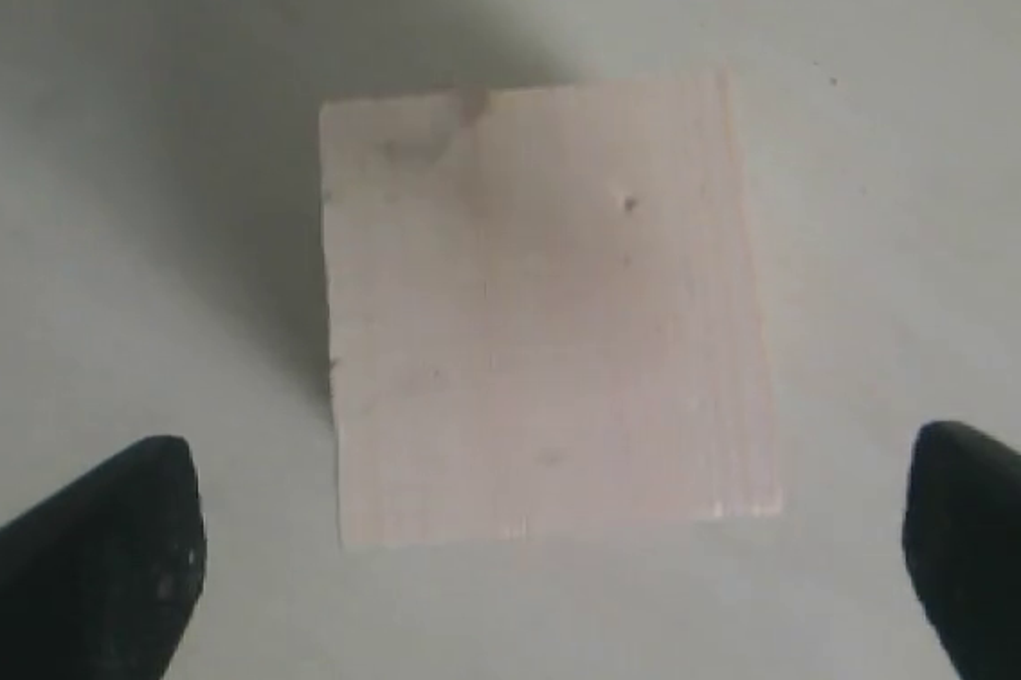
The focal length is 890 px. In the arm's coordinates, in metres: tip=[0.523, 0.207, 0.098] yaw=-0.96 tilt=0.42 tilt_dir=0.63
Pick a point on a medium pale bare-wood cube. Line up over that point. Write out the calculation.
Medium pale bare-wood cube: at (548, 337)
Spot straight below the gripper: (548, 440)
Offset right in the picture ≈ -0.001 m
Offset up in the picture ≈ 0.020 m
Picture right, in the arm's axes = (cos(yaw), sin(yaw)) = (cos(-0.96), sin(-0.96)) = (0.574, -0.819)
Picture up, in the arm's axes = (-sin(yaw), cos(yaw)) = (0.819, 0.574)
Move = offset right × picture right + offset up × picture up = -0.001 × (0.574, -0.819) + 0.020 × (0.819, 0.574) = (0.016, 0.012) m
Goal = tip + move = (0.523, 0.207) + (0.016, 0.012) = (0.539, 0.219) m
Distance to move = √(0.016² + 0.012²) = 0.02000 m
Lined up before the move (within 0.02 m)? 0.02000 ≥ 0.02, so no
